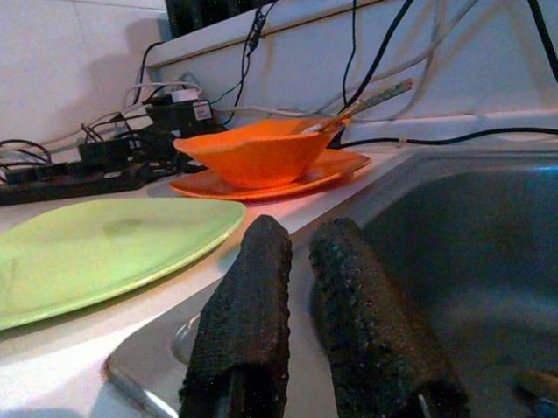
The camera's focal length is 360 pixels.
Query: How far away from the viewer does the spot at pixel (410, 324) sit (mm)? No need to be exact. Don't use digits.
Result: sixty-two millimetres
Query: Tell me how far into the scene the spot at pixel (476, 346) sits, measured from the camera. Use mm. No need to be exact. Don't use digits.
Result: three hundred sixty-three millimetres
Query: Where along the depth axis is the spot at pixel (379, 69), counting from the camera (mm)? No need to be exact. Don't use digits.
Result: four hundred eighty-five millimetres
Query: Distance from camera: which is greater, the spot at pixel (24, 318) or the spot at pixel (57, 197)?
Result: the spot at pixel (57, 197)
Query: Which one is less deep in the scene, the spot at pixel (235, 24) or the spot at pixel (549, 223)?
Result: the spot at pixel (549, 223)
